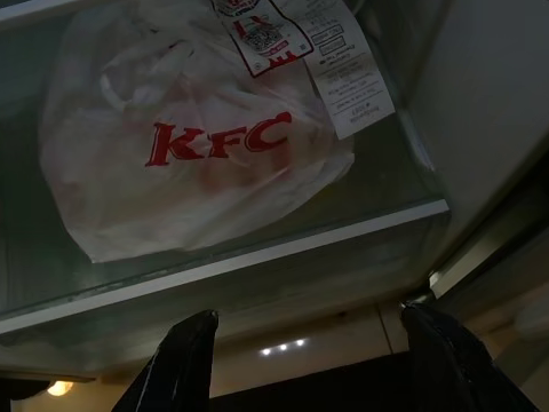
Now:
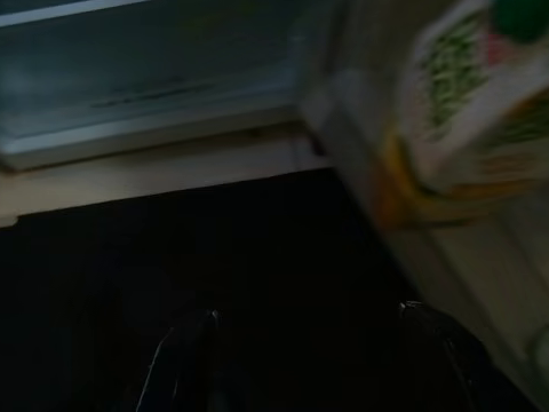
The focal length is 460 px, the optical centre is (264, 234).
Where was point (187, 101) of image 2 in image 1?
[276, 303]
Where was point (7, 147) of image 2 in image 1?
[88, 366]
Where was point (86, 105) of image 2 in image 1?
[173, 323]
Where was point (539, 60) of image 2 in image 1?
out of view
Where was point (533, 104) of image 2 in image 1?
moved
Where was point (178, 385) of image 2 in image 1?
on the gripper
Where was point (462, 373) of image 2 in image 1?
on the gripper
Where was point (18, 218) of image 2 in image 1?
out of view
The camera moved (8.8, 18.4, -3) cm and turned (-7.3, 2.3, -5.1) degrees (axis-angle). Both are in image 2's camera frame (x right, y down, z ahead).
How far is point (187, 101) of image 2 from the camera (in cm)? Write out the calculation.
Same point in image 1: (276, 303)
Lens distortion: small
Without the rotation = (276, 303) rotated by (7.3, -2.3, 5.1) degrees = (254, 244)
Shift in y = 244 - 101 = 143 px
Pixels from centre = 244 - 234 = 10 px
Depth = (focal length * move down - pixels from centre * move ahead) / shift = (460 * 18.4 - 10 * (-3)) / 143 = (8464 - (-30)) / 143 = 8494 / 143 = 59.4 cm
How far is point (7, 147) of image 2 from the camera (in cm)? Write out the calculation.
Same point in image 1: (88, 366)
Lens distortion: small
Without the rotation = (88, 366) rotated by (7.3, -2.3, 5.1) degrees = (63, 290)
Shift in y = 290 - 147 = 143 px
Pixels from centre = 290 - 234 = 56 px
Depth = (focal length * move down - pixels from centre * move ahead) / shift = (460 * 18.4 - 56 * (-3)) / 143 = (8464 - (-168)) / 143 = 8632 / 143 = 60.4 cm
